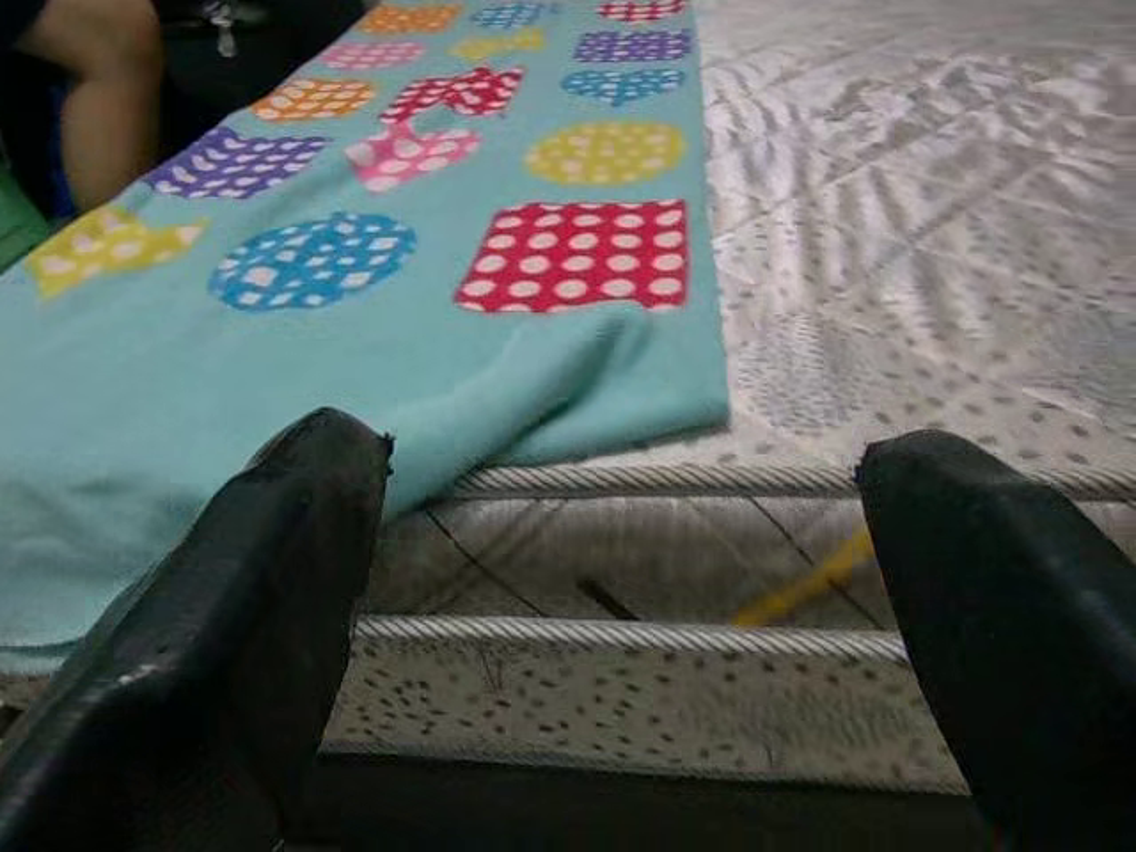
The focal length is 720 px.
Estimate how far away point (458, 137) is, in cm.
63.4
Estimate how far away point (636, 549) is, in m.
0.289
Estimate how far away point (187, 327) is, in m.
0.415
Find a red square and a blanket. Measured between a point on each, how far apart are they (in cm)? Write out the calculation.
Red square: pixel (545, 258), depth: about 44.9 cm
Blanket: pixel (444, 240), depth: about 47.8 cm
Gap across the image: about 7.0 cm
Depth gap = 47.8 - 44.9 = 2.9 cm
Distance = sqrt(gap across the image^2 + depth gap^2) = sqrt(7.0^2 + 2.9^2) = 7.6 cm
